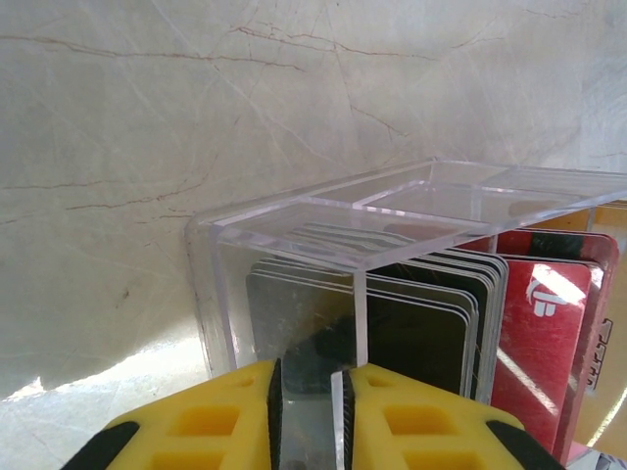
Estimate depth: the credit cards @ (421, 333). 8.2cm
What's the camera depth reading for the surface at (16, 343)? 8.2cm
I'm trying to figure out how much farther back the surface at (506, 155) is than the surface at (197, 212). Any idea? 7.4cm
Quick one: depth of the surface at (340, 136)? 11.6cm
Straight-line distance, the surface at (462, 432) to the credit cards @ (421, 333)? 2.5cm
